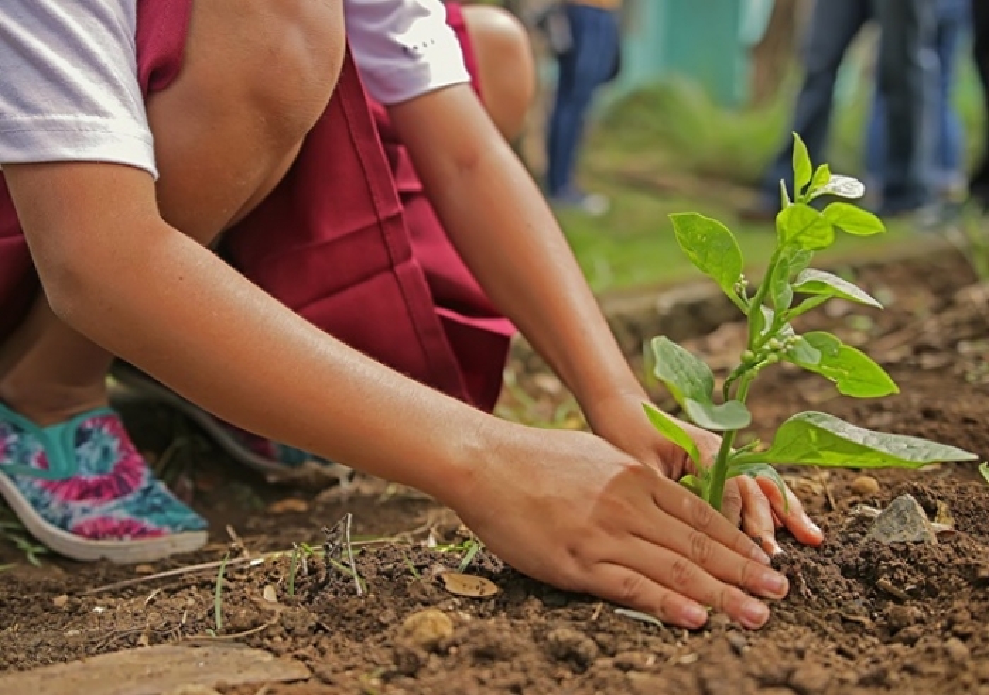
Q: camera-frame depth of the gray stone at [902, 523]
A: Approximately 0.940 m
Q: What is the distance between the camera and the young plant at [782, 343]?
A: Approximately 0.865 m
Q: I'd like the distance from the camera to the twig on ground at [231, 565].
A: Approximately 1.029 m
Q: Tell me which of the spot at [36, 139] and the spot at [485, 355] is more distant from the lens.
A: The spot at [485, 355]
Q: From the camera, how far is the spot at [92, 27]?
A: Approximately 0.918 m
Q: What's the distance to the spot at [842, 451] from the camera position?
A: Approximately 0.866 m
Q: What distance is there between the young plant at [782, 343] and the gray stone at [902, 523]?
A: Approximately 0.135 m
